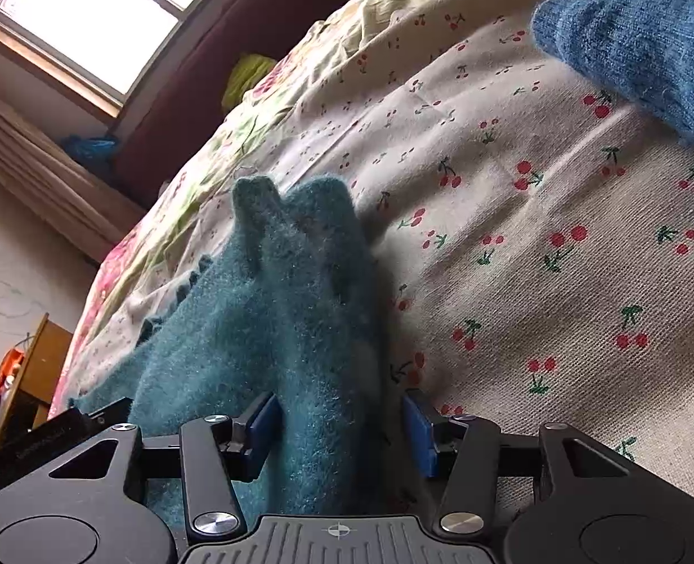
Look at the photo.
What depth does the camera see the surface at column 134, row 482 at? 2.6 inches from the camera.
What's the depth of the surface at column 50, row 134 in this frame? I'd say 78.3 inches.
What is the direct line distance between the surface at column 247, row 384 and the surface at column 134, row 482? My estimate is 3.6 inches.
how far apart the surface at column 445, row 47 and the surface at column 50, row 134 About 104.2 inches.
Q: distance between the surface at column 66, row 244 and the surface at column 568, row 52? I'd say 110.2 inches.
Check which of the surface at column 66, row 244 and the surface at column 568, row 52 is farther from the camera. The surface at column 66, row 244.
How much further from the lens than the surface at column 247, row 384 is the surface at column 116, row 220? Approximately 78.6 inches.
